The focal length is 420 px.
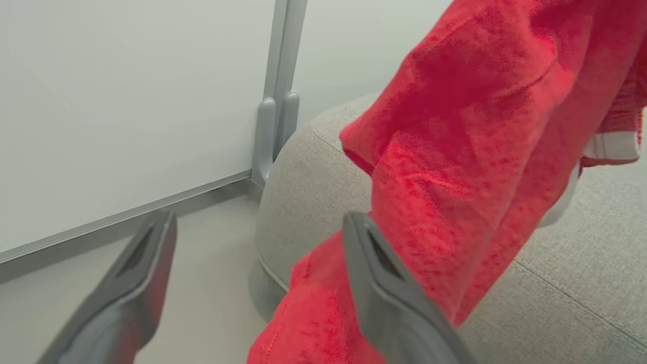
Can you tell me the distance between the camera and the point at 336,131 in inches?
20.32

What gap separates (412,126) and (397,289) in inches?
3.93

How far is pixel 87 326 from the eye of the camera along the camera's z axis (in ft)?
0.212

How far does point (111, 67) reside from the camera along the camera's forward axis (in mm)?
544

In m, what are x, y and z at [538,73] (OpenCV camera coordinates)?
(0.071, -0.036, 0.152)

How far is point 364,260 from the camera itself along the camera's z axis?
0.091 meters

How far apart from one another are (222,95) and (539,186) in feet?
2.019

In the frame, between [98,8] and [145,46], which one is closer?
[98,8]

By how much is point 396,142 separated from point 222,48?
1.888 feet

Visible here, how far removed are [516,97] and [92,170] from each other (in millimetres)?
609

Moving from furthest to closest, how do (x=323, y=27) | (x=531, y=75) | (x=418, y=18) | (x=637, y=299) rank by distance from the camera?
1. (x=418, y=18)
2. (x=323, y=27)
3. (x=637, y=299)
4. (x=531, y=75)

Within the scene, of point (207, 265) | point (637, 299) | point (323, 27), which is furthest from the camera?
point (323, 27)

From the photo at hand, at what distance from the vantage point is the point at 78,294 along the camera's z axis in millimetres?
599

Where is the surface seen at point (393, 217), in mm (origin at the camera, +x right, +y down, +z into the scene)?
(27, 14, 169)

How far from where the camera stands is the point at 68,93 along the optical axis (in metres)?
0.513

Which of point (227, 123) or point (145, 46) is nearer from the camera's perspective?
point (145, 46)

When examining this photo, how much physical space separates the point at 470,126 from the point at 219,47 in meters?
0.592

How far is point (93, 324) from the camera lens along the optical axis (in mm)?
65

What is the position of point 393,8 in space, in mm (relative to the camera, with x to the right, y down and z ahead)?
(151, -383, 968)

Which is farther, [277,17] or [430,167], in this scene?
[277,17]

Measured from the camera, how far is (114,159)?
614mm

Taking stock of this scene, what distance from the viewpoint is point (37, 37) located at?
45.4 cm
